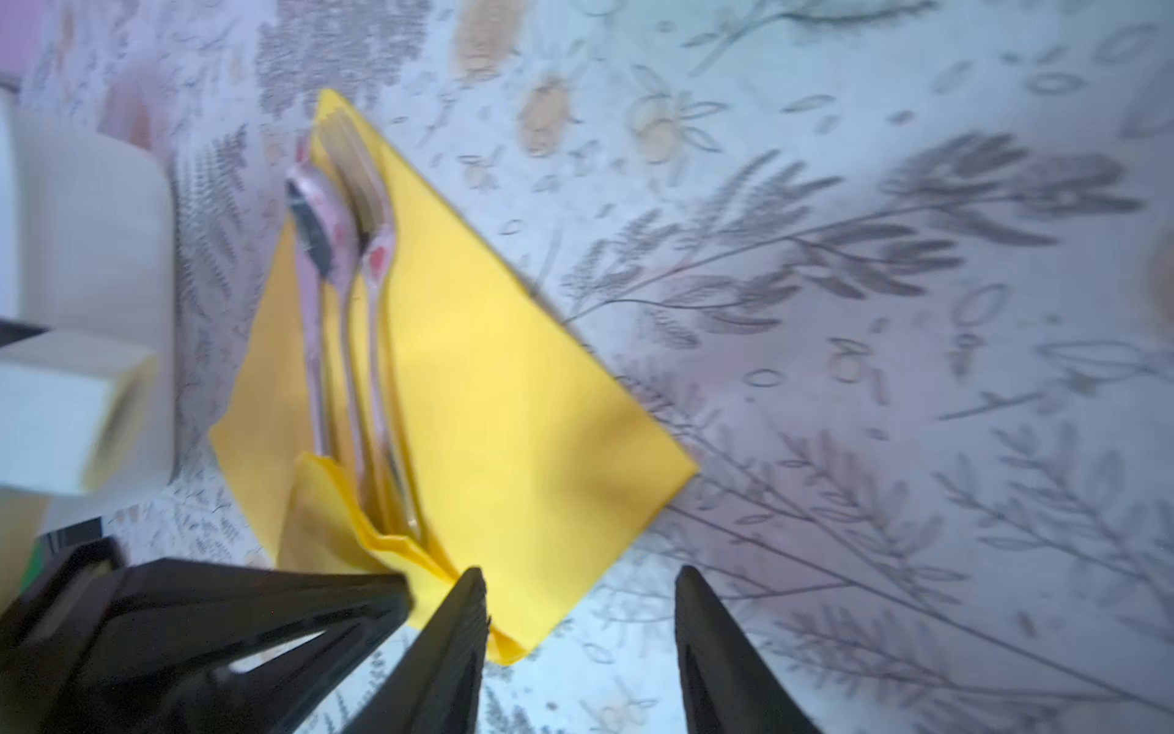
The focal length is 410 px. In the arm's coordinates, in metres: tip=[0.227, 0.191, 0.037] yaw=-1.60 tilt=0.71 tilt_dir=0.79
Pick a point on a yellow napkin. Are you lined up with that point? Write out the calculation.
Yellow napkin: at (544, 467)
Spot straight below the gripper: (620, 550)
Gap right in the picture: about -0.025 m
Gap up in the picture: about 0.019 m
Picture right, in the arm's axes = (cos(yaw), sin(yaw)) = (cos(-1.60), sin(-1.60)) = (-0.029, -1.000)
Picture up, in the arm's axes = (-sin(yaw), cos(yaw)) = (1.000, -0.029)
Move = gap right * picture right + gap up * picture up = -0.025 * (-0.029, -1.000) + 0.019 * (1.000, -0.029) = (0.020, 0.024) m
New position = tip + move = (0.227, 0.191) + (0.020, 0.024) = (0.247, 0.215) m
Distance to move = sqrt(0.020^2 + 0.024^2) = 0.031 m
Lined up (within 0.02 m)? 0.031 >= 0.02, so no
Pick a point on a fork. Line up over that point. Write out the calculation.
Fork: at (340, 139)
Spot straight below the gripper: (620, 550)
Gap right in the picture: about -0.120 m
Gap up in the picture: about 0.133 m
Picture right, in the arm's axes = (cos(yaw), sin(yaw)) = (cos(-1.60), sin(-1.60)) = (-0.029, -1.000)
Picture up, in the arm's axes = (-sin(yaw), cos(yaw)) = (1.000, -0.029)
Move = gap right * picture right + gap up * picture up = -0.120 * (-0.029, -1.000) + 0.133 * (1.000, -0.029) = (0.136, 0.116) m
New position = tip + move = (0.227, 0.191) + (0.136, 0.116) = (0.363, 0.307) m
Distance to move = sqrt(0.136^2 + 0.116^2) = 0.179 m
Lined up to begin with (within 0.02 m)? 0.179 >= 0.02, so no
